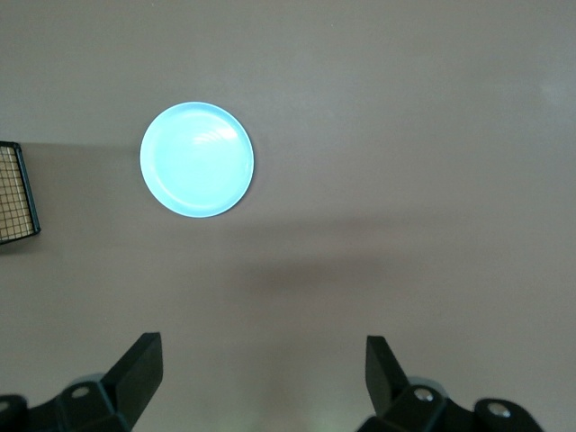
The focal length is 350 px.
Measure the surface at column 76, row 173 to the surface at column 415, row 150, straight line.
It comes to 57.4 centimeters.
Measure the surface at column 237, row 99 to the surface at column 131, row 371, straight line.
It comes to 51.0 centimeters.
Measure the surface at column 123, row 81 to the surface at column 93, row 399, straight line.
It comes to 57.6 centimeters.
